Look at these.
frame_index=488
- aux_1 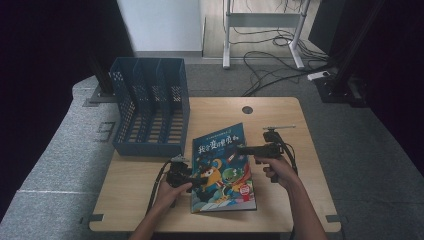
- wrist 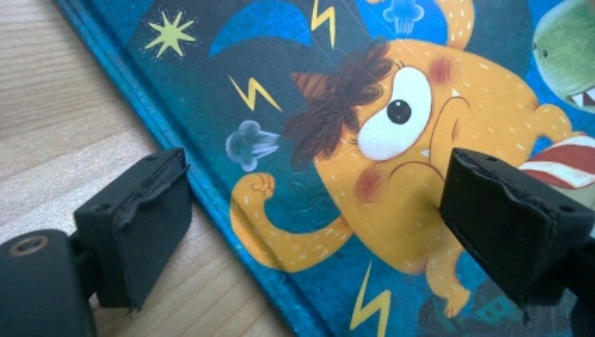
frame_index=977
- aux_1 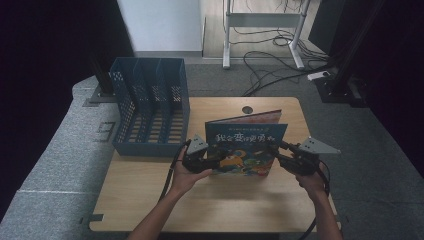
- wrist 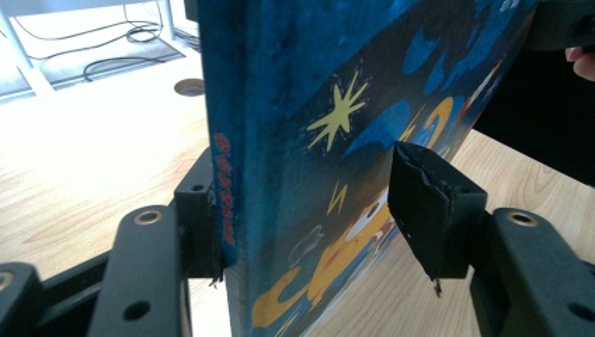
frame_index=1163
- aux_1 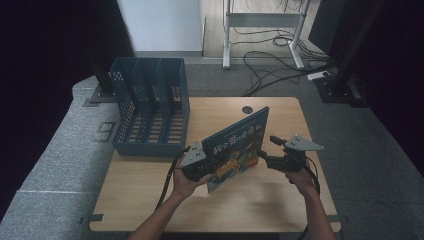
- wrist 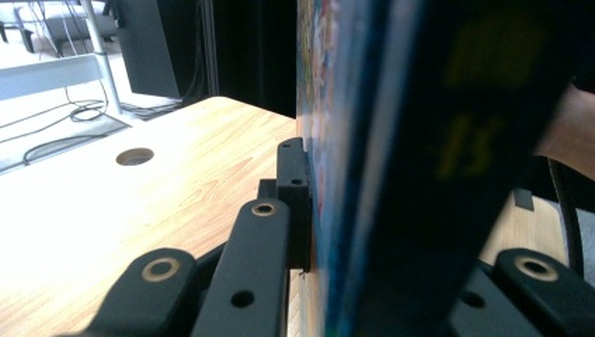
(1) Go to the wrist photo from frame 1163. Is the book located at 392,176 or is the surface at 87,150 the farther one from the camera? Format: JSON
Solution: {"answer": "surface at 87,150"}
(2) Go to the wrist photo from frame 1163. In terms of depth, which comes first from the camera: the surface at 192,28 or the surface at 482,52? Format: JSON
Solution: {"answer": "surface at 482,52"}
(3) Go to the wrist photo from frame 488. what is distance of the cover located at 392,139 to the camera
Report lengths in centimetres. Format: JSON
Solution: {"answer_cm": 11.4}
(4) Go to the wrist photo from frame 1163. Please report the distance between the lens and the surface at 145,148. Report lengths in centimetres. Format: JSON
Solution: {"answer_cm": 45.3}
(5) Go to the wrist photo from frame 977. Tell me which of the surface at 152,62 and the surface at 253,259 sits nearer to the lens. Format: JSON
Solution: {"answer": "surface at 253,259"}
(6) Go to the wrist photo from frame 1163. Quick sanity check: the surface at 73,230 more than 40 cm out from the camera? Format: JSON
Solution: {"answer": false}
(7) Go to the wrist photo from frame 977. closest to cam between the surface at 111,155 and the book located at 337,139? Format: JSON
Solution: {"answer": "book located at 337,139"}
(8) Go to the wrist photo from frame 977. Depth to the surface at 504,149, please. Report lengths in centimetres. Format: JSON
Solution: {"answer_cm": 40.0}
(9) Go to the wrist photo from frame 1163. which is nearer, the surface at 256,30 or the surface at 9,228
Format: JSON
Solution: {"answer": "surface at 9,228"}
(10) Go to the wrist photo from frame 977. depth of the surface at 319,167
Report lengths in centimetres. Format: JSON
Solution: {"answer_cm": 7.2}
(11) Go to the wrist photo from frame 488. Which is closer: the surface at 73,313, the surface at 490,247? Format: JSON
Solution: {"answer": "surface at 73,313"}
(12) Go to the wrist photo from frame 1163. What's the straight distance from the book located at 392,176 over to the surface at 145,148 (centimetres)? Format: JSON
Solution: {"answer_cm": 47.8}
